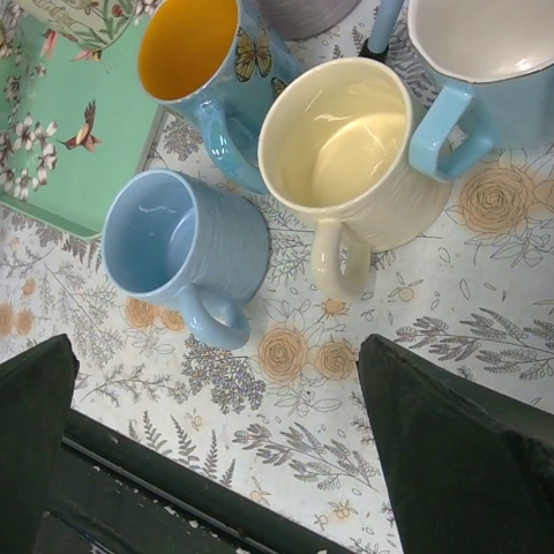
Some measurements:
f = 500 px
Prompt: If you crop this photo from the bottom edge upward, is the cream mug at (344, 115) the last of the two to be cut away, compared with the light blue mug at (204, 245)?
1: no
2: yes
Response: 2: yes

Prompt: Sweeping your gaze from the left side of the picture, which of the blue-handled mug at (236, 81) or the cream mug at (344, 115) would you notice later?
1: the cream mug
2: the blue-handled mug
Response: 1: the cream mug

Prompt: A tight bounding box around the cream mug at (344, 115) must grow to also include the blue-handled mug at (236, 81). Which side edge has to be pushed outward, the right or left one?
1: right
2: left
Response: 2: left

